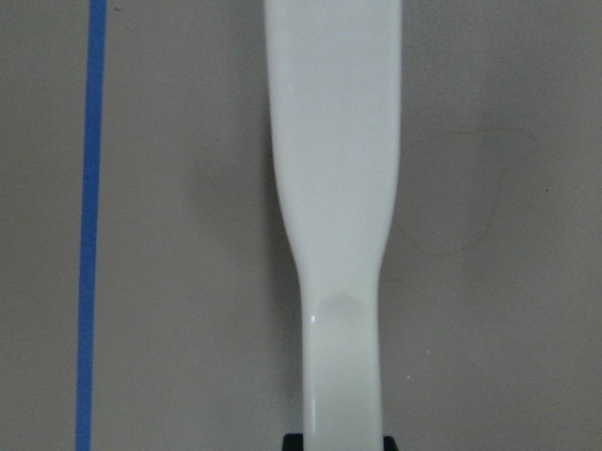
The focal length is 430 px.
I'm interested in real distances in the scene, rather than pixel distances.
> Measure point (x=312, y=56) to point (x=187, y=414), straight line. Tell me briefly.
Straight line: 22.9 centimetres.
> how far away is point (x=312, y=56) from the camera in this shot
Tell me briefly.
13.9 centimetres or so.
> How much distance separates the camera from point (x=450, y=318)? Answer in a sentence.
I'd estimate 25.0 centimetres.
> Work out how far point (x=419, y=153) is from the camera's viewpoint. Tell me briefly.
Depth: 24.1 centimetres.
